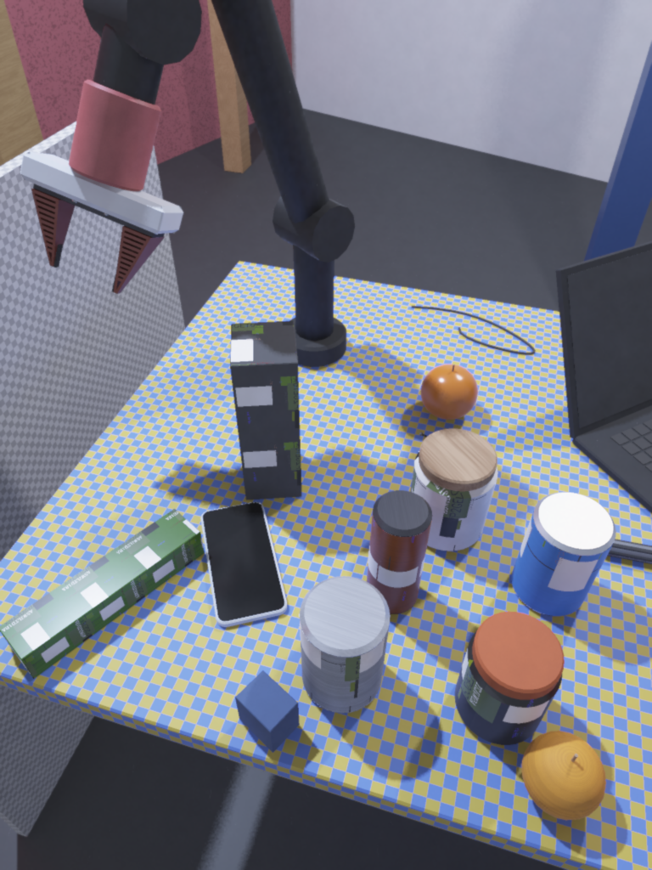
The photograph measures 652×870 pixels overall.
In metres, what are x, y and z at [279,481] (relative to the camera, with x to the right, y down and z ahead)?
(-0.053, 0.053, 0.741)

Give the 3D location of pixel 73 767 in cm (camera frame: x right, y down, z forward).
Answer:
(-47.1, 61.9, 121.4)

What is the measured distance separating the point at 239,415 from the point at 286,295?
46.7 cm

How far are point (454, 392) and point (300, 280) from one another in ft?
0.837

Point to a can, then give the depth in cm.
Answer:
(343,643), 51.0 cm

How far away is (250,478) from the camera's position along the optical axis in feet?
2.409

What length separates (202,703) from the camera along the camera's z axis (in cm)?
58.6

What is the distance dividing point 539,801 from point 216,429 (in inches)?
21.46

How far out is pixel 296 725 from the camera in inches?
22.33

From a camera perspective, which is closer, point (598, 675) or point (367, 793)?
point (367, 793)

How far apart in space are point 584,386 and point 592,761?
45.3cm

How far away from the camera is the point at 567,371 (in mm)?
796

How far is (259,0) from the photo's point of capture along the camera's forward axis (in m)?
0.605

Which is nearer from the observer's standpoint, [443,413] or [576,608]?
[576,608]

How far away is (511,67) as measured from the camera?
10.260ft

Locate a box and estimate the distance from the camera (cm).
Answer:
(267, 408), 66.4 cm

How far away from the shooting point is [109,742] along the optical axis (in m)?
1.248

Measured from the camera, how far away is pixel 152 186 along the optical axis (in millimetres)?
1097

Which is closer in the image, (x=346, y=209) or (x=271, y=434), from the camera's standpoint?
(x=271, y=434)
